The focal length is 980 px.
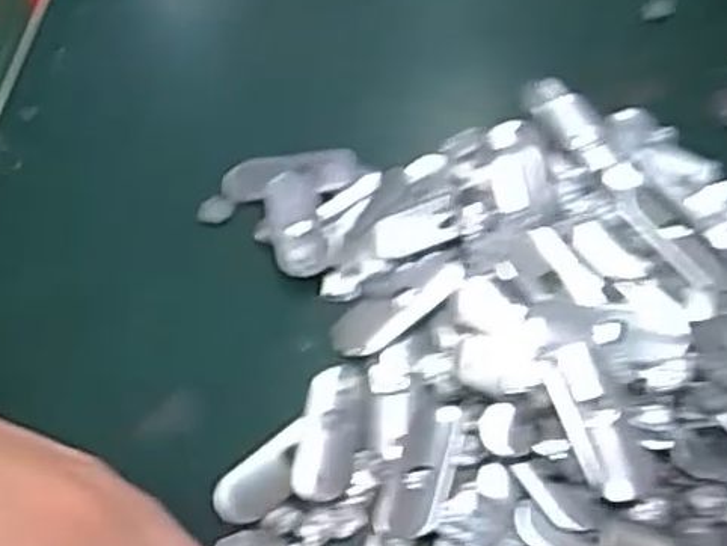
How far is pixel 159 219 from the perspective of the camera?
0.374 metres

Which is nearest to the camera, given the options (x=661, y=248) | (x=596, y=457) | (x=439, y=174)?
(x=596, y=457)

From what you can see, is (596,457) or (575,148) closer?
(596,457)

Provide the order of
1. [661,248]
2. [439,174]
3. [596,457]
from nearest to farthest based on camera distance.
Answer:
[596,457] < [661,248] < [439,174]

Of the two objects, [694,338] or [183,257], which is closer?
[694,338]

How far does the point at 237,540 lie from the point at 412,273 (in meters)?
0.112

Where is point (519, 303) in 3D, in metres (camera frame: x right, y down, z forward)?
(0.054, 0.011, 0.340)

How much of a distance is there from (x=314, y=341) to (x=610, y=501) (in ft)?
0.367

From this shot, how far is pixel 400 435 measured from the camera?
32.3 cm

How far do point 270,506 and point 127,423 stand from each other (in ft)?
0.186

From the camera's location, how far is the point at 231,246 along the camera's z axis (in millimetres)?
366

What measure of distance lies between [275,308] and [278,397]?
0.121 feet

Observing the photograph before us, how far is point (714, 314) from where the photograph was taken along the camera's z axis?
32.5 cm

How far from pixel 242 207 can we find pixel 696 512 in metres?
0.192

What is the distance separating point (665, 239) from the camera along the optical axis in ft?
1.116

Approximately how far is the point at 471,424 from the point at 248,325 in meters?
0.087

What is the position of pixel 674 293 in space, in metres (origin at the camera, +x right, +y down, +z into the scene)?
(0.104, 0.007, 0.329)

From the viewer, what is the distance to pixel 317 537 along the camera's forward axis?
303 millimetres

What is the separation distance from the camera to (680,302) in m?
0.326

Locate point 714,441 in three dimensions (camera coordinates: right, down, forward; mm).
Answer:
(110, 53, 308)

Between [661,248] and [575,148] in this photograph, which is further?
[575,148]

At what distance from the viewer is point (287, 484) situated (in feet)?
1.018

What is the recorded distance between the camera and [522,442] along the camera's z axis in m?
0.312
